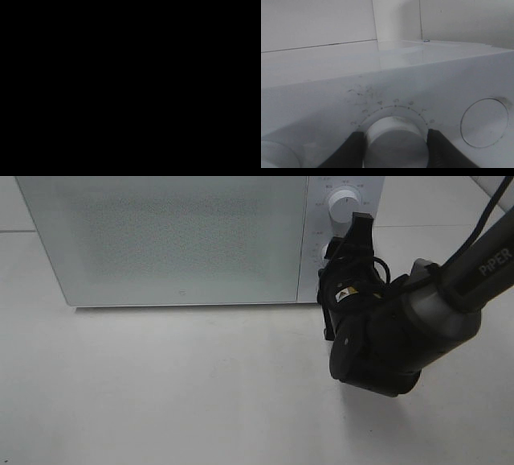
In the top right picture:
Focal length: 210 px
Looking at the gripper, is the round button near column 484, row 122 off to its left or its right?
Right.
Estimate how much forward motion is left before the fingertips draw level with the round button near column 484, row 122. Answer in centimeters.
2.0 centimeters.
